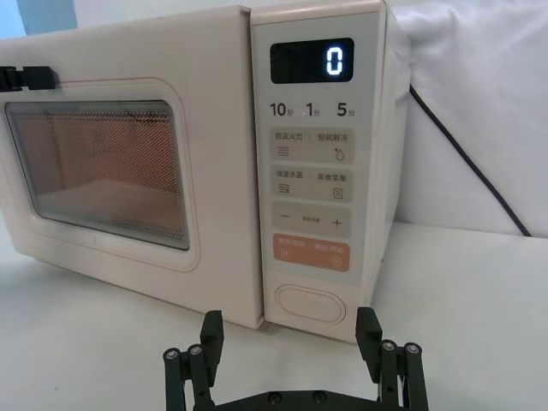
Query: Estimate the distance from the camera to the spot at (x=318, y=212).
Result: 9.3 inches.
Query: How far is the wide cream pill-shaped button at (x=311, y=304) from where the picture was taken?
Result: 10.4 inches.
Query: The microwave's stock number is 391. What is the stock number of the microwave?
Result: The microwave's stock number is 391.
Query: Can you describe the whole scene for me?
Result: A pale microwave oven stands on a white surface, with its door on the left and its controls on the right. A black cable runs across the white backdrop behind it, and two dark gripper fingers reach in from the bottom of the view.
Query: The orange rectangular key at (x=312, y=253) closer than the spot at (x=143, y=287)?
Result: Yes.
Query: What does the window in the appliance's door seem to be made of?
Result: It seems to be made of glass or clear plastic with a mesh screen behind it.
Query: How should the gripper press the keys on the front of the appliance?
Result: Gently, with one closed fingertip, straight on.
Query: camera to the spot at (x=210, y=288) distance pls
Result: 12.1 inches.
